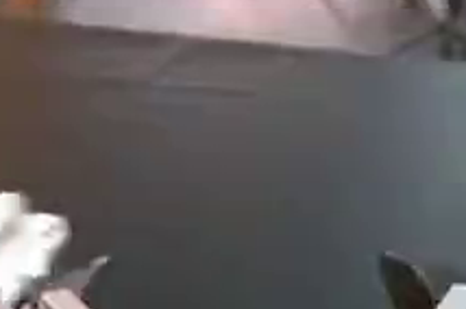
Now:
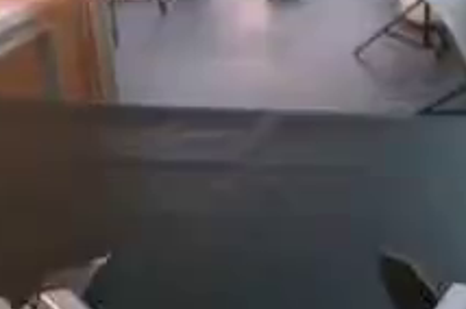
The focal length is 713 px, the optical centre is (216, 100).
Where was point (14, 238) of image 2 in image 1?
out of view
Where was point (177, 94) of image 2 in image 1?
[141, 26]
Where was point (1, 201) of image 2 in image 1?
out of view
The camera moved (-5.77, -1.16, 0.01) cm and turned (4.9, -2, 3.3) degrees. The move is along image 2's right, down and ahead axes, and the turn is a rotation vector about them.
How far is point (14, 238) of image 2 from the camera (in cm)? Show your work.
In image 1: out of view, so can't triangulate
Depth ~ 46.4 cm
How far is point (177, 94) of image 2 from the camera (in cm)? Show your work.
In image 1: (141, 26)
Lens distortion: small
With the camera's turn undone = (141, 26) rotated by (-4.9, 2, -3.3) degrees = (164, 91)
Disparity in x = 164 - 177 = -13 px
Pixels from centre = 164 - 216 = -52 px
Depth = (focal length * move right - pixels from centre * move ahead) / disparity = (713 * (-5.77) - (-52) * 0.01) / (-13) = (-4114.01 - (-0.52)) / (-13) = -4113.49 / (-13) = 316.4 cm
